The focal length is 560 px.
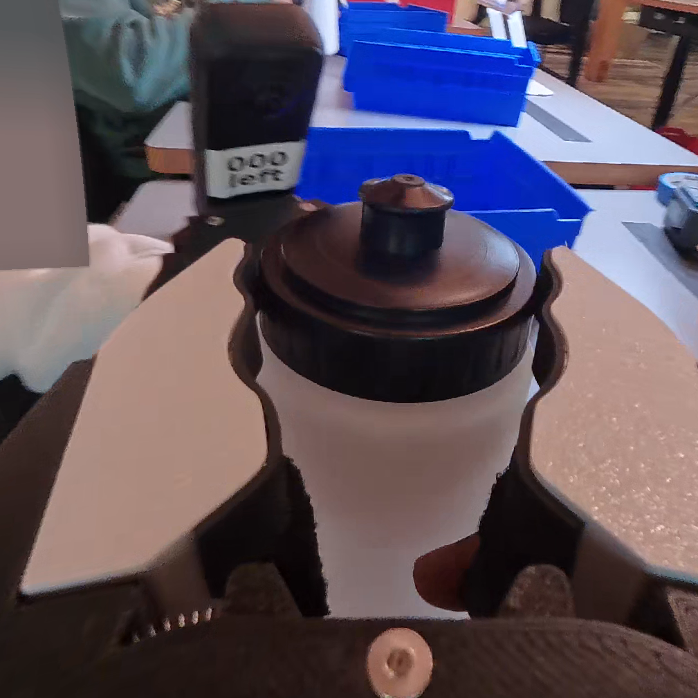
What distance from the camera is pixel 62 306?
1.086 feet

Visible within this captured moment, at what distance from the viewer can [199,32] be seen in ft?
0.564

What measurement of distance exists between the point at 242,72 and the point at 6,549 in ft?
0.525

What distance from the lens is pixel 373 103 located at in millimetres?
845

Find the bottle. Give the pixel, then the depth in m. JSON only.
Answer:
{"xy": [396, 465], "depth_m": 0.314}

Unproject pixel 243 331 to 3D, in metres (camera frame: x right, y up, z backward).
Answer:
(-0.018, 0.004, -0.102)

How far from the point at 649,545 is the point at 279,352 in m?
0.077

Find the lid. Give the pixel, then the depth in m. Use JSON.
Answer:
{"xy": [396, 307], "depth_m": 0.105}

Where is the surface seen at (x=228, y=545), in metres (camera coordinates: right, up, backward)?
(-0.014, -0.023, -0.074)

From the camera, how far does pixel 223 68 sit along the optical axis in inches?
6.95

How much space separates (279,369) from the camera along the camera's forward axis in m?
0.123

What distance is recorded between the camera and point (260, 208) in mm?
239

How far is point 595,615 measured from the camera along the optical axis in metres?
0.070

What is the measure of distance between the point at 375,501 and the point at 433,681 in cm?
25.5

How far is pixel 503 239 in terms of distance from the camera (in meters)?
0.127
